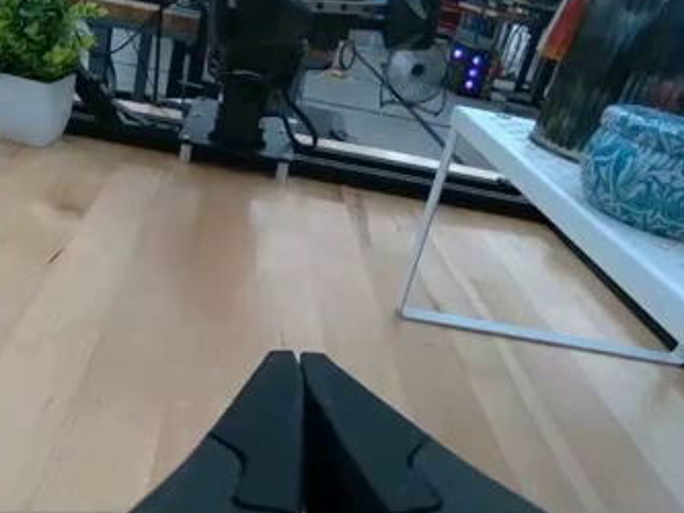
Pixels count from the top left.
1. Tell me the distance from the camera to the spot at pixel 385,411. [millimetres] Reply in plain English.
83 mm.
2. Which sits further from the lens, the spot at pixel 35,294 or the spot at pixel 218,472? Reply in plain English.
The spot at pixel 35,294, by depth.
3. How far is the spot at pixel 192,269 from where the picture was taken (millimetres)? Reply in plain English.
I'd say 479 mm.
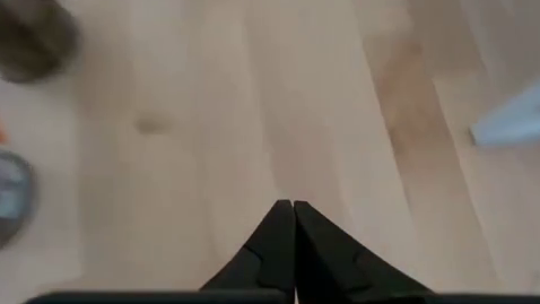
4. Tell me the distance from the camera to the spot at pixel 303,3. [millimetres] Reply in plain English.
310 mm.
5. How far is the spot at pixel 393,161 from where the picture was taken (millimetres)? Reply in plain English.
I'd say 273 mm.
